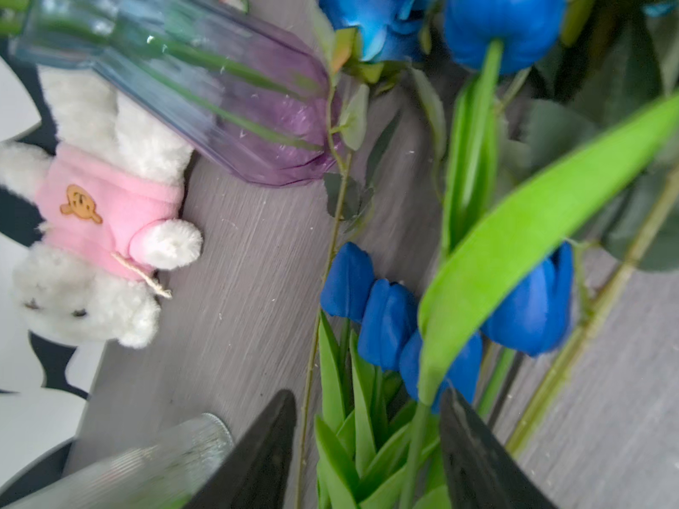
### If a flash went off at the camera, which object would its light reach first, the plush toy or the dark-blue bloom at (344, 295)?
the dark-blue bloom

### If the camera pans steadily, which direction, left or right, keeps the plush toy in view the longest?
left

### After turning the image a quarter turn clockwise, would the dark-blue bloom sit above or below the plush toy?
below

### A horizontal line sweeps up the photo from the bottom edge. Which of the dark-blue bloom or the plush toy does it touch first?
the dark-blue bloom

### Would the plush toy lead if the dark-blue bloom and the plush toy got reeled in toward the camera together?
no

